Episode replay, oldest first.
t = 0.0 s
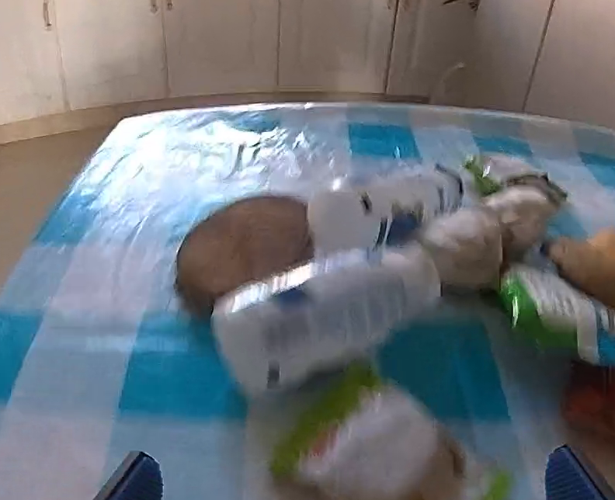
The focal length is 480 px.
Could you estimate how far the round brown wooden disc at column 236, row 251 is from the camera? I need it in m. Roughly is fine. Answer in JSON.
{"answer_m": 0.24}
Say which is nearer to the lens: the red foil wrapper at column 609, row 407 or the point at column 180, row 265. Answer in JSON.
{"answer": "red foil wrapper at column 609, row 407"}
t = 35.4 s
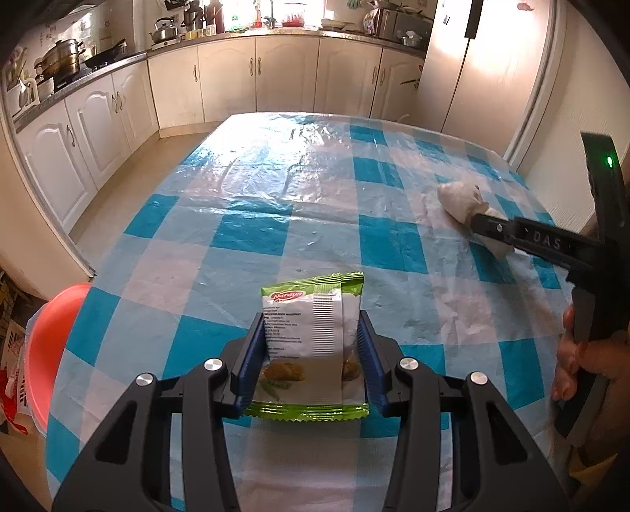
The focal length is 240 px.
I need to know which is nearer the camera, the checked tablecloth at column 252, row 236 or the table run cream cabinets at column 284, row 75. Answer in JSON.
{"answer": "checked tablecloth"}
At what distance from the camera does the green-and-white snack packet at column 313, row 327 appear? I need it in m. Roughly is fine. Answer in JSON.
{"answer_m": 0.11}
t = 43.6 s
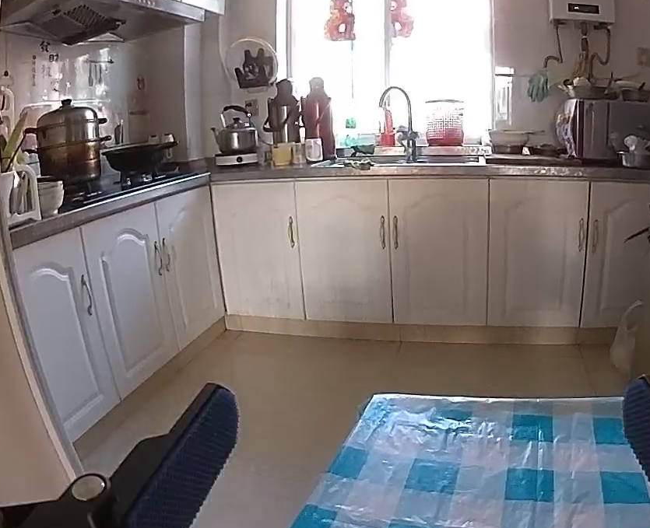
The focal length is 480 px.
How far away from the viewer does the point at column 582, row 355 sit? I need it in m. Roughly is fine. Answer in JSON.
{"answer_m": 1.77}
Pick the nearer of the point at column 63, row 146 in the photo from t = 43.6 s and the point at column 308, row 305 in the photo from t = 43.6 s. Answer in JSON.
{"answer": "point at column 63, row 146 in the photo from t = 43.6 s"}
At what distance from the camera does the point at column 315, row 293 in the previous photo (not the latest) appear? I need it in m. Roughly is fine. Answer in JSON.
{"answer_m": 0.12}
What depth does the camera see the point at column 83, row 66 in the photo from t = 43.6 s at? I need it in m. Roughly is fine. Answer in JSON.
{"answer_m": 1.93}
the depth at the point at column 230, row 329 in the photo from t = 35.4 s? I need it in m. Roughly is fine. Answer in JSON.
{"answer_m": 0.13}
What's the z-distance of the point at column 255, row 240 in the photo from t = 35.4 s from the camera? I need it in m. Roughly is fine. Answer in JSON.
{"answer_m": 0.18}
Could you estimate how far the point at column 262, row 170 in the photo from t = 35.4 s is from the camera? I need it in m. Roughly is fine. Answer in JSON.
{"answer_m": 0.24}
